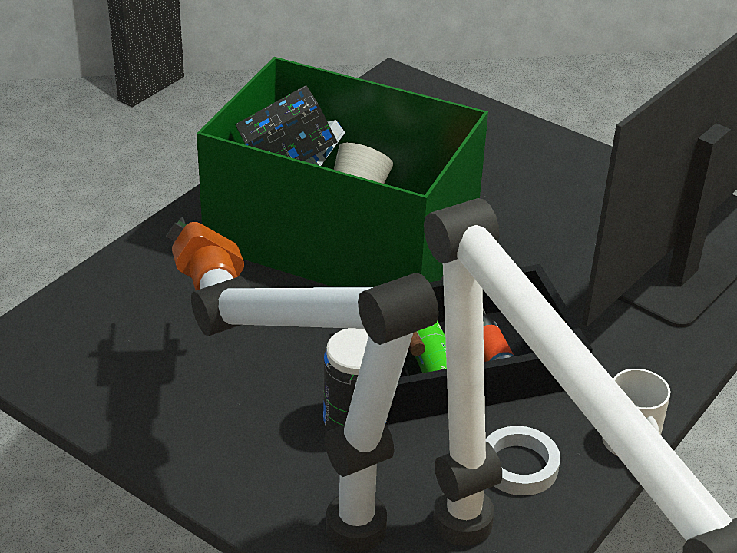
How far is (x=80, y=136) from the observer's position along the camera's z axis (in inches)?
150.07

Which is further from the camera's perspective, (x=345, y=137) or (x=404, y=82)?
(x=404, y=82)

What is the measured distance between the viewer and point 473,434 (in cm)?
165.0

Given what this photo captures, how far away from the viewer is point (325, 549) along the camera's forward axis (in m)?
1.730

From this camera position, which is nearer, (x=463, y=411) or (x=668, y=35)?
(x=463, y=411)

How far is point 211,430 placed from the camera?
1.888 meters

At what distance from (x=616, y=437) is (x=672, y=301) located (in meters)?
0.842

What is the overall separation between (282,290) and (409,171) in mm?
725

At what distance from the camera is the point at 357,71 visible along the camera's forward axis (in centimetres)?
413.0

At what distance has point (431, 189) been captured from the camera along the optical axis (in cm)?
197.3

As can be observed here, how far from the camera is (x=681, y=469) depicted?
127.9cm

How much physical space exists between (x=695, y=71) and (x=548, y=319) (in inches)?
24.65

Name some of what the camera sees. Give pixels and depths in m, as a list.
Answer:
- box (289, 127): 2.111 m
- monitor (669, 197): 2.009 m

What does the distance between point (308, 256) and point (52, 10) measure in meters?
2.101

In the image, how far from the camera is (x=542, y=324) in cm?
140.9

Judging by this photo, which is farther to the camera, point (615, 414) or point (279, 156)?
point (279, 156)

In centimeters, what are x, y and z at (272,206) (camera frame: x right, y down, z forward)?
(-14.9, -10.7, 209.3)

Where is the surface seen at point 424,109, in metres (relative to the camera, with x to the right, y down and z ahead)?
(0.090, -0.269, 2.185)
